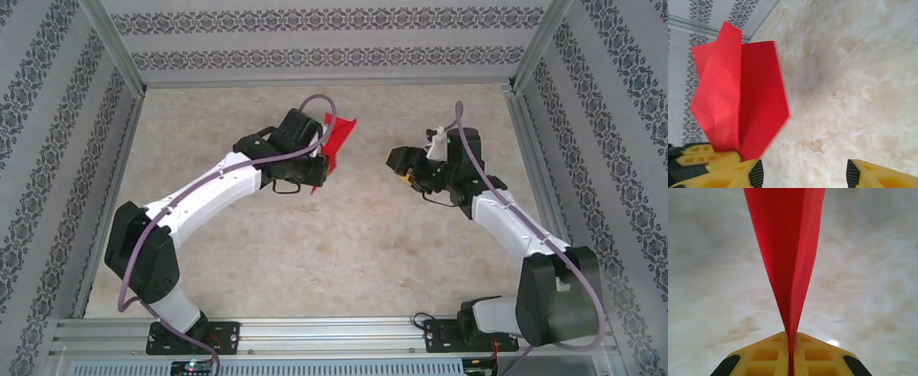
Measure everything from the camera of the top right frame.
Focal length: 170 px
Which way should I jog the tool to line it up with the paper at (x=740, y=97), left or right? Left.
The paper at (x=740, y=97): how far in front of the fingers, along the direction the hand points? 4.4 in.
